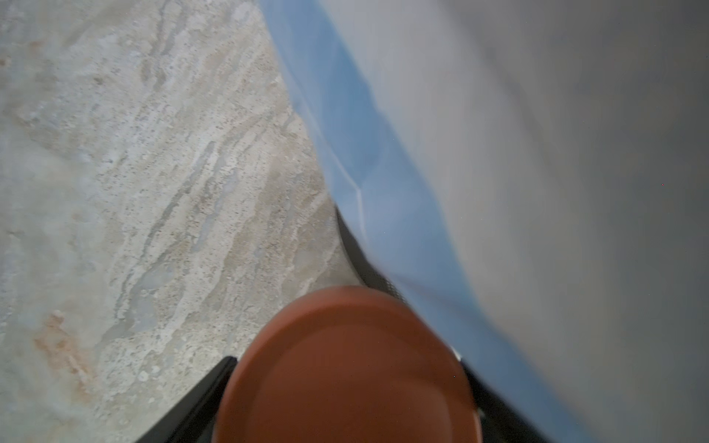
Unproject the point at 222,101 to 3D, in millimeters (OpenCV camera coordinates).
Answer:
(-103, -95, 202)

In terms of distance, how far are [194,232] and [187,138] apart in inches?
2.75

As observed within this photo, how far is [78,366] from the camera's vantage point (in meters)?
0.157

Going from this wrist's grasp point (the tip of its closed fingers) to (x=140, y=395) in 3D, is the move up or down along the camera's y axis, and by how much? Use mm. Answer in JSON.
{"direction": "down", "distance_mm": 53}

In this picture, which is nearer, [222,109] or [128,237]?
[128,237]

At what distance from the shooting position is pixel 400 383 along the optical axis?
72 millimetres

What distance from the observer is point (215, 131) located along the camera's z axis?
0.197 m

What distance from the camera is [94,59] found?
19.3 centimetres

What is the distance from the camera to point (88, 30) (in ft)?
0.645

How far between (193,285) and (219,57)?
17.6cm

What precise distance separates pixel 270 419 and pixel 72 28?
305 millimetres

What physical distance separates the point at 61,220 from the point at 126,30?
0.492 ft

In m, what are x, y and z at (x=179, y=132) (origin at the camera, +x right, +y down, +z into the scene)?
(-0.132, -0.067, 0.192)

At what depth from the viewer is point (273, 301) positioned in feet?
0.597

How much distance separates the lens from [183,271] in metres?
0.176

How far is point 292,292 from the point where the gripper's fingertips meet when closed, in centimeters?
9.9

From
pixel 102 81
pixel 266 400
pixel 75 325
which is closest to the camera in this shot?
pixel 266 400

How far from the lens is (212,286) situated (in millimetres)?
177

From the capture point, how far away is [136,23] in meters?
0.203

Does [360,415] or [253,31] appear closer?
[360,415]

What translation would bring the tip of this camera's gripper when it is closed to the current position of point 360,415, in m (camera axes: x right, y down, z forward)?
(0.003, 0.001, -0.024)

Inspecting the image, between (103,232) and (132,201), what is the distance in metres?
0.027

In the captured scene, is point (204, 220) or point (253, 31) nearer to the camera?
point (204, 220)

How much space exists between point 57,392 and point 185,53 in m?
0.241

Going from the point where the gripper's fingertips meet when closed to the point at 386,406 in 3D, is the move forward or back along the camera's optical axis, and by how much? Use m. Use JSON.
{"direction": "back", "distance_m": 0.024}

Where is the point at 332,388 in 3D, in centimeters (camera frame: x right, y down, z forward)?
(-0.5, 4.4, 7.1)

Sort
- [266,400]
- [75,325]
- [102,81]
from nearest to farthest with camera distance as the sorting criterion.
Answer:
[266,400], [75,325], [102,81]
